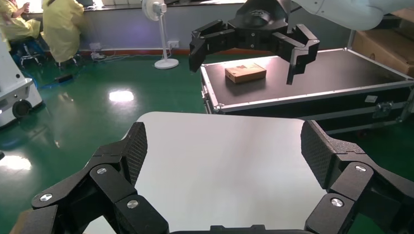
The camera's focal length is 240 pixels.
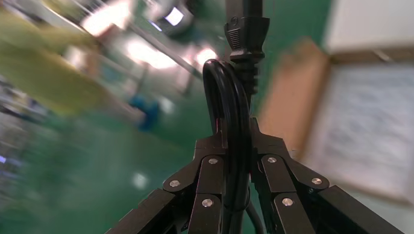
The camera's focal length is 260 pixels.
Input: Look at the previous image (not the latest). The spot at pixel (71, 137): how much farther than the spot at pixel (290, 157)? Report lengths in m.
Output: 1.37 m farther.
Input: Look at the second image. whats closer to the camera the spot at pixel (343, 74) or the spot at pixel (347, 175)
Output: That would be the spot at pixel (347, 175).
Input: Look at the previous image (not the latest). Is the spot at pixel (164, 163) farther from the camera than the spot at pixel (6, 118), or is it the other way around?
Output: The spot at pixel (6, 118) is more distant.
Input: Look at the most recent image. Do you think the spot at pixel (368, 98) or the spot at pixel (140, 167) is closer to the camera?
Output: Going with the spot at pixel (368, 98).
